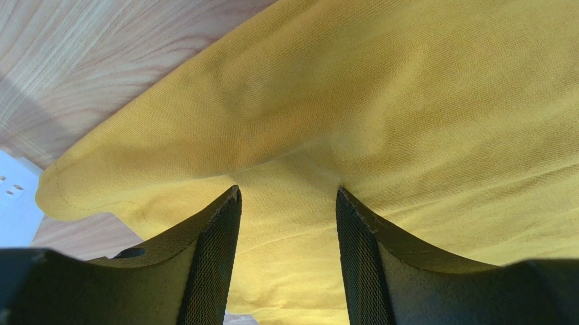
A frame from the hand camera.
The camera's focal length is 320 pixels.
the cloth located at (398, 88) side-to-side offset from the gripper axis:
Right by 37 millimetres
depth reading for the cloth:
104 millimetres
